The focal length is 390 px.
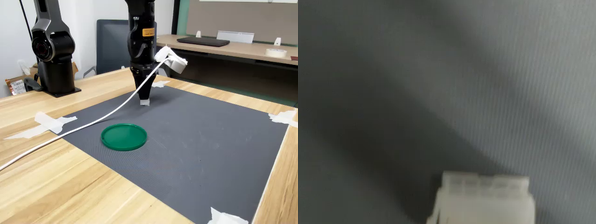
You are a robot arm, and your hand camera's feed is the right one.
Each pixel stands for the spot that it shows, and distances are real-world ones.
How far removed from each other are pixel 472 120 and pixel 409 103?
0.017 meters

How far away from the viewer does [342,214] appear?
11.9 cm

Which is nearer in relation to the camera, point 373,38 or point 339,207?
point 373,38

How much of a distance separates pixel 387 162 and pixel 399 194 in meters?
0.011

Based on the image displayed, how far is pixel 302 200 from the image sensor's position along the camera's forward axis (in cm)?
11.7

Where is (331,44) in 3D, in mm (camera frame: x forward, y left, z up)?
(96, 28, 16)

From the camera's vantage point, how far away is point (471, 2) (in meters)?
0.090

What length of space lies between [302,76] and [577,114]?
0.231 feet

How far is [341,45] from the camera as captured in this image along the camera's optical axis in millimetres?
96

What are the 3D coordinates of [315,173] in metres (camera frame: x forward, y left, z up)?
(0.112, 0.037, -0.018)

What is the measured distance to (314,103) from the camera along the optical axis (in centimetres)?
10.3

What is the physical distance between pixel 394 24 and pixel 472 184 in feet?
0.155

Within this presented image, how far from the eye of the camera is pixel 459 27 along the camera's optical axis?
0.093 m

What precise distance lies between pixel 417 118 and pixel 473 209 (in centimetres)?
2.9

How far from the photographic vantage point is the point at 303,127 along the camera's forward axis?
10.6 centimetres

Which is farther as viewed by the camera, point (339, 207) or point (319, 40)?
point (339, 207)

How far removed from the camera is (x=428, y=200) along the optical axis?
0.116 m

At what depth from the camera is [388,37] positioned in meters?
0.095

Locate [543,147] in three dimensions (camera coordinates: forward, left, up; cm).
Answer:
(10.7, -2.6, -1.0)

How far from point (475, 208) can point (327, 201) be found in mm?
45

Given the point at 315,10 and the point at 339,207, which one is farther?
the point at 339,207
